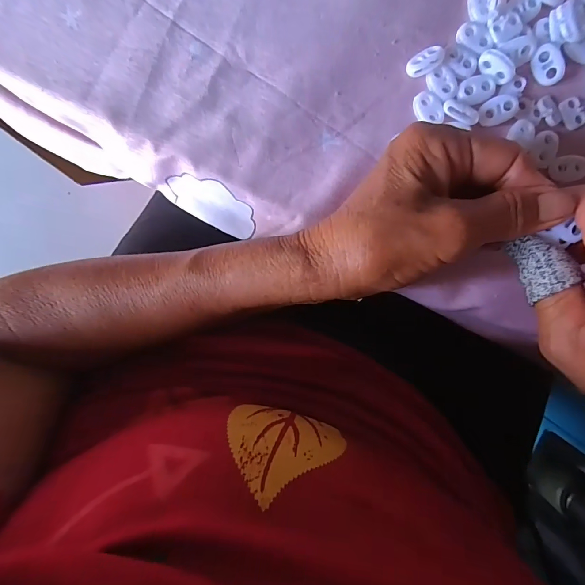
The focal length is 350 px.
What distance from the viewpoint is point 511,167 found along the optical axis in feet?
0.540

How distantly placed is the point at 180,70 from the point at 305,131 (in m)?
0.085

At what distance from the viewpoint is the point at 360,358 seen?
229 millimetres

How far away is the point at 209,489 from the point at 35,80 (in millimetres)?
262

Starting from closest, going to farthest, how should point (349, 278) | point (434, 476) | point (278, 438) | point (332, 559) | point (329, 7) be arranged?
point (332, 559) < point (278, 438) < point (349, 278) < point (434, 476) < point (329, 7)

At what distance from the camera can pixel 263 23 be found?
0.725 ft

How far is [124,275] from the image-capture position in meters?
0.191

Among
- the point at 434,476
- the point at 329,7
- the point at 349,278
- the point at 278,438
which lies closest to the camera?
the point at 278,438

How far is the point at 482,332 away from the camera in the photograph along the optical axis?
25.2 centimetres

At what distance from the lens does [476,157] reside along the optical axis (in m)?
0.162

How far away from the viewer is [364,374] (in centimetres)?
21.5

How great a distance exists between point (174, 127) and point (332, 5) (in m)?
0.120

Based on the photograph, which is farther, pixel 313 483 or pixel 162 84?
pixel 162 84

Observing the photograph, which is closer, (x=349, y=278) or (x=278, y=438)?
(x=278, y=438)

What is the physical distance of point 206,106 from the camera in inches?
8.90

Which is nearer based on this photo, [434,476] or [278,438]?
[278,438]

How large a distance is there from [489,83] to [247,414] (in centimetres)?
23.1

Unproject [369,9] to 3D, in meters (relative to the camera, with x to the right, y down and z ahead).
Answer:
(0.047, -0.169, 0.215)

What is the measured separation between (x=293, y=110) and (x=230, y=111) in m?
0.039

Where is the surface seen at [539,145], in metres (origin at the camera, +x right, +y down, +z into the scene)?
(0.150, -0.089, 0.208)

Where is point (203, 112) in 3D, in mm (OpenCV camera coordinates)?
(-54, -111, 226)

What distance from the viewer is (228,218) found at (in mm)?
247

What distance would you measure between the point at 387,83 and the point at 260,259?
0.142m
